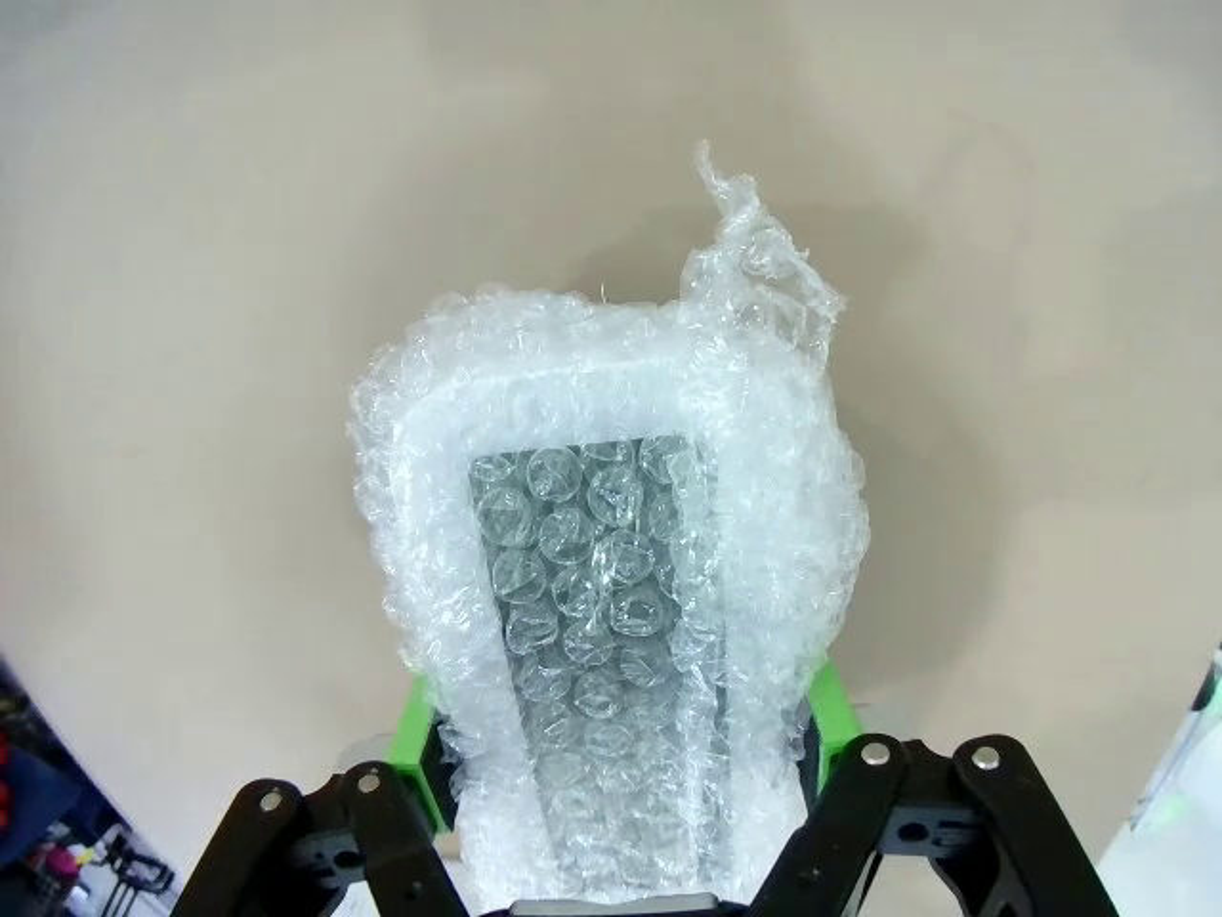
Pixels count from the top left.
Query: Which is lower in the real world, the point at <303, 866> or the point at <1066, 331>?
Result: the point at <1066, 331>
